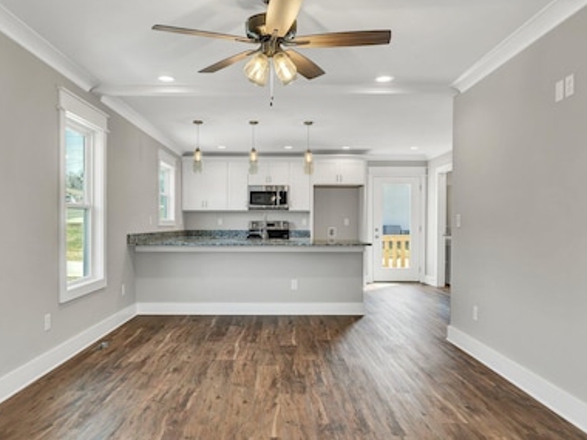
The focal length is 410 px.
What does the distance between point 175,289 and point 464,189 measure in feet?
11.3

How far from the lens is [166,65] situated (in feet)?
11.2

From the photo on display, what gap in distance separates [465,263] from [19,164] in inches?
142

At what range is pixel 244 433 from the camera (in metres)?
2.16

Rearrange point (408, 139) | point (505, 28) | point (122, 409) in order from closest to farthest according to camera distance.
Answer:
point (122, 409), point (505, 28), point (408, 139)

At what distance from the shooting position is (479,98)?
11.7ft

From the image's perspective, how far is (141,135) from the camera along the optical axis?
16.8 feet

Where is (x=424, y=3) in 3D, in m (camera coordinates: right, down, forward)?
(0.77, -1.28, 2.52)

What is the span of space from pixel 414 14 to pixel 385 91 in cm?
131

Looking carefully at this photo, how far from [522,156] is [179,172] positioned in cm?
550

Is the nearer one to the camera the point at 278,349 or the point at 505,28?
the point at 505,28

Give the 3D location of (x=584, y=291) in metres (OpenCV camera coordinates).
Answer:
(1.60, 0.40, 2.33)

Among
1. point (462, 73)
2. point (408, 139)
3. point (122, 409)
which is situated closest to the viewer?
point (122, 409)

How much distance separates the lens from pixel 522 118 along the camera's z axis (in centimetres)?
294

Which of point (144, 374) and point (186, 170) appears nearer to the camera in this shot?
point (144, 374)

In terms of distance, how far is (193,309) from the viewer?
5.03m

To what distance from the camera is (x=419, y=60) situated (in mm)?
3359

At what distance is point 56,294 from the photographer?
3116 mm

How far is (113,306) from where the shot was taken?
14.0ft

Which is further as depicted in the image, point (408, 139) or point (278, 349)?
point (408, 139)

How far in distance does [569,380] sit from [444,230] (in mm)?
5201

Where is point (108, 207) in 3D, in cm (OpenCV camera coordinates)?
(-189, -12, 410)

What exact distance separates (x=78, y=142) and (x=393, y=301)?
4540 millimetres
